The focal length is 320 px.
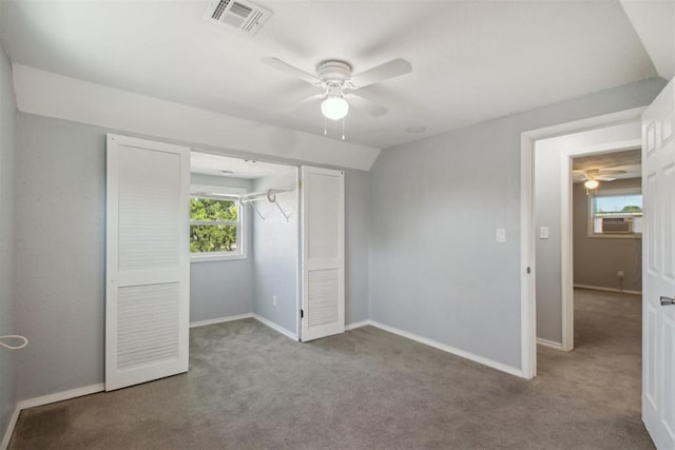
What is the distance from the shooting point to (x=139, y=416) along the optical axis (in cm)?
221

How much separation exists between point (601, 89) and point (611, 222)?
603 cm

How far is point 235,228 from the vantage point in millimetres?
5004

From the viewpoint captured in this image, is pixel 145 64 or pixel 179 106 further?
pixel 179 106

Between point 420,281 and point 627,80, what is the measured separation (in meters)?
2.48

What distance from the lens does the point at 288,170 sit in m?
4.14

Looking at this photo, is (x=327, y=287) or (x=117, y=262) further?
(x=327, y=287)

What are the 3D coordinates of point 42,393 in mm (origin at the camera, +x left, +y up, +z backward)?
(2150, -1231, -2344)

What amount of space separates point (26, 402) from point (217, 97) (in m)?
2.62

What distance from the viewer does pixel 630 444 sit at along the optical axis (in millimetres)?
1922

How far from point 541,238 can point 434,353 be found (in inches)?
71.1

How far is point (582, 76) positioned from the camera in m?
2.18

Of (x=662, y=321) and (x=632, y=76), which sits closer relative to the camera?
(x=662, y=321)

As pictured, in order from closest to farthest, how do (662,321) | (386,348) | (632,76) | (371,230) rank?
1. (662,321)
2. (632,76)
3. (386,348)
4. (371,230)

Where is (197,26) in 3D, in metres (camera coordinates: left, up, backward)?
(0.72, 1.02, -1.66)

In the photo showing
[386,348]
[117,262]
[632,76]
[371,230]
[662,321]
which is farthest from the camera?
[371,230]

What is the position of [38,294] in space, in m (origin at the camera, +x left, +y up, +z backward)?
(2.17, -0.51, -2.33)

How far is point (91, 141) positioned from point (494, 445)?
3.56 metres

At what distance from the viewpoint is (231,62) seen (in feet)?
6.62

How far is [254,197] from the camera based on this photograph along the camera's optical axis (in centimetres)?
478

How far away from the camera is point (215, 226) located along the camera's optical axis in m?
4.84

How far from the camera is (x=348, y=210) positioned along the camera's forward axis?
4.26 meters

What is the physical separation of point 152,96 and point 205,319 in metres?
3.07
